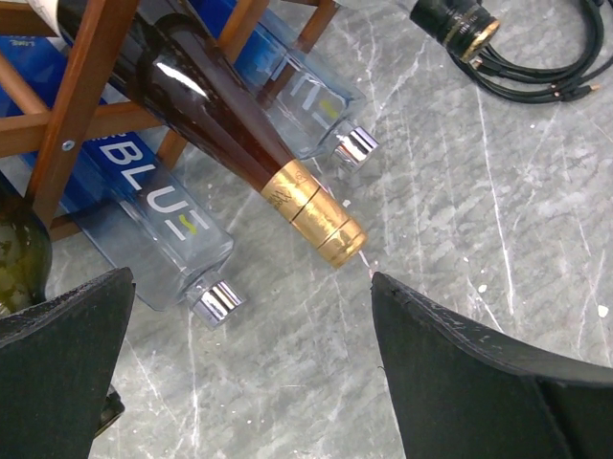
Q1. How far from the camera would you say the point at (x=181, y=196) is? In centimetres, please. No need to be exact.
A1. Approximately 30 cm

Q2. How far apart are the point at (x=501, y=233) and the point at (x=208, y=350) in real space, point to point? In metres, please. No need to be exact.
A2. Approximately 0.28 m

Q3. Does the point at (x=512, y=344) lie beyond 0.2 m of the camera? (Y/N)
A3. N

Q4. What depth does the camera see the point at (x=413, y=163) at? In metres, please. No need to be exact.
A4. Approximately 0.41 m

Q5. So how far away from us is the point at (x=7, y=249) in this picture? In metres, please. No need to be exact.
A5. Approximately 0.20 m

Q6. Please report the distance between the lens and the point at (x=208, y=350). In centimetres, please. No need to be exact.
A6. Approximately 35 cm

